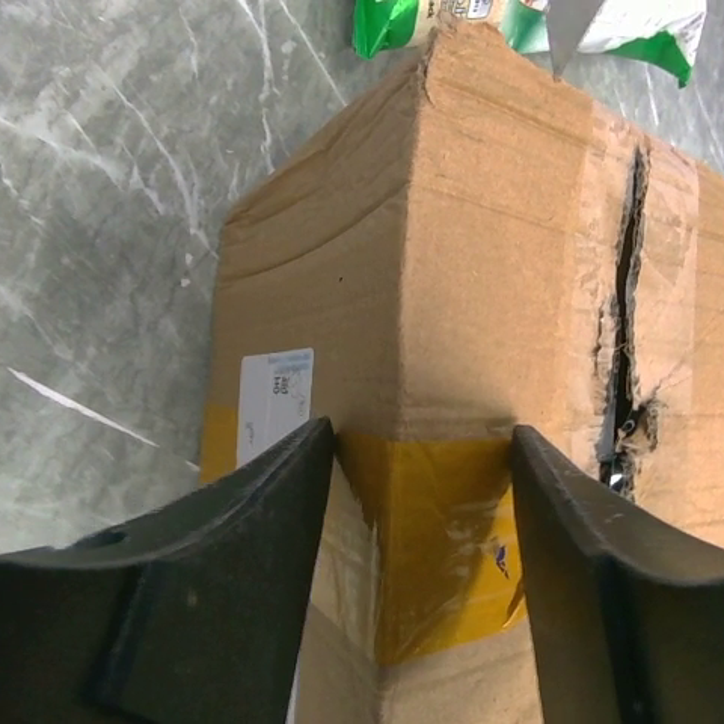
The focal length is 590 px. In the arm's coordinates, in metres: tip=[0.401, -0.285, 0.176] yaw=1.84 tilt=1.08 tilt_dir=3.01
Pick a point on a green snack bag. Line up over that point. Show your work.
Green snack bag: pixel (653, 30)
Going straight down, the gripper lands at: (419, 435)
Offset right in the image ≈ 0.239 m
Offset up in the image ≈ 0.250 m
Image right, in the arm's axes = (cos(yaw), sin(yaw)) = (cos(1.84), sin(1.84)) = (-0.266, 0.964)
Image up, in the arm's axes = (-sin(yaw), cos(yaw)) = (-0.964, -0.266)
Move = offset right · image right + offset up · image up = 0.239 · (-0.266, 0.964) + 0.250 · (-0.964, -0.266) = (-0.305, 0.164) m
New position = tip + move = (0.401, -0.285) + (-0.305, 0.164) = (0.096, -0.121) m
Length of the move = √((-0.305)² + 0.164²) = 0.346 m
Lined up to begin with (within 0.02 m)? 0.346 ≥ 0.02, so no
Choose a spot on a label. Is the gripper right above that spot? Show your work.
Label: pixel (275, 380)
Going straight down, the gripper lands at: (419, 435)
Offset right in the image ≈ -0.018 m
Offset up in the image ≈ 0.014 m
Image right, in the arm's axes = (cos(yaw), sin(yaw)) = (cos(1.84), sin(1.84)) = (-0.266, 0.964)
Image up, in the arm's axes = (-sin(yaw), cos(yaw)) = (-0.964, -0.266)
Move = offset right · image right + offset up · image up = -0.018 · (-0.266, 0.964) + 0.014 · (-0.964, -0.266) = (-0.009, -0.021) m
New position = tip + move = (0.401, -0.285) + (-0.009, -0.021) = (0.392, -0.306) m
Length of the move = √((-0.009)² + (-0.021)²) = 0.023 m
Lined up (within 0.02 m)? 0.023 ≥ 0.02, so no
